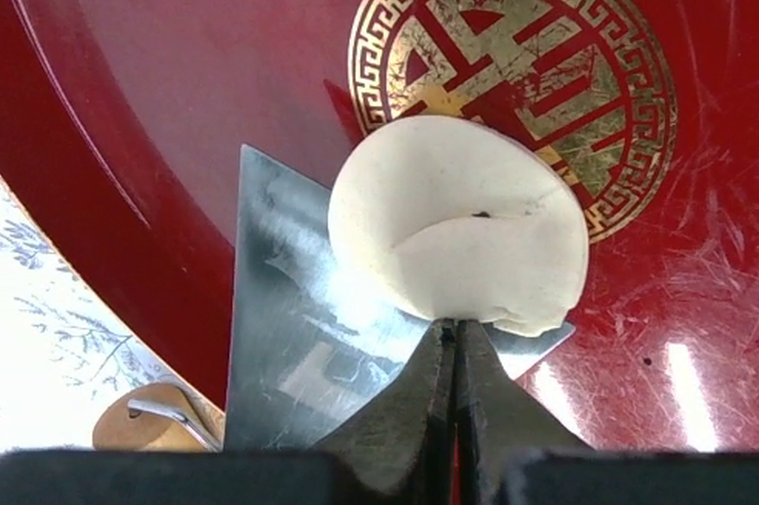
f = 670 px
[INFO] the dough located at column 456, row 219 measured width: 5 cm.
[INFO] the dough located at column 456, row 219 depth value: 14 cm.
